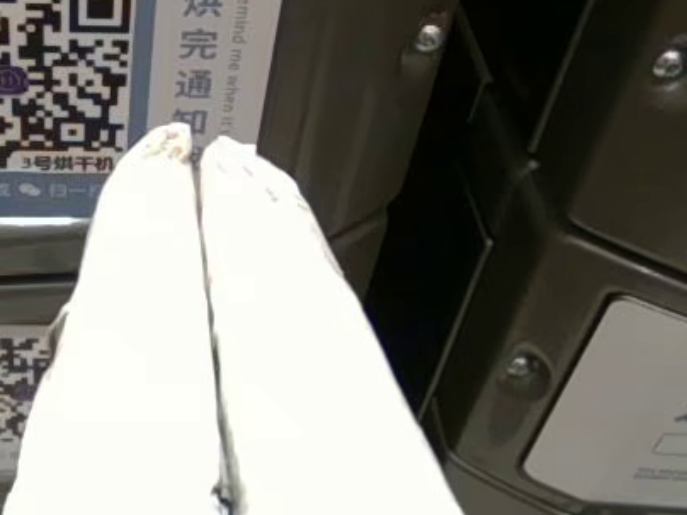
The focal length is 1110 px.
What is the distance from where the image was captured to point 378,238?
0.37 meters

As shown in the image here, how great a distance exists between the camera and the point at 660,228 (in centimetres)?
35.6

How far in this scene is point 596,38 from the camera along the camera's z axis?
0.34m

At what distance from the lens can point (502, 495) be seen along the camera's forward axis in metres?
0.47

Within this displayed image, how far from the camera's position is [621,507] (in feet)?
1.50

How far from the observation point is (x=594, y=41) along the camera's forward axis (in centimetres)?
34.1

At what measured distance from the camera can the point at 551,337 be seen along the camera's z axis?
0.40m

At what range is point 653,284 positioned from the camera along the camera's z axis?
1.213 ft

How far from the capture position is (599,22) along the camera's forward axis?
13.31 inches
